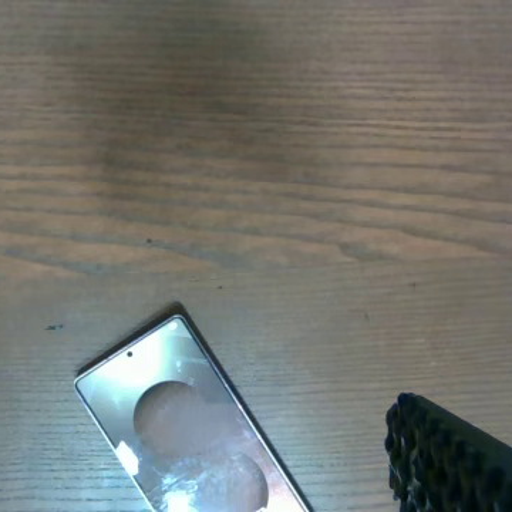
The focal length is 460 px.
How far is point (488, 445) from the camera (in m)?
0.070
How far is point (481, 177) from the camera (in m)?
0.306
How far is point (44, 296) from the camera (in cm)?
28.2
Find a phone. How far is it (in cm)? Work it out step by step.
Position in the image: (195, 454)
Endpoints: (131, 476), (243, 406)
Span in the image = sqrt((243 - 131)^2 + (476 - 406)^2) = 132 px
Physical span ≈ 7.9 cm
Distance = focal length * physical span / span in the image = 460 * 7.9 / 132 = 27.5 cm
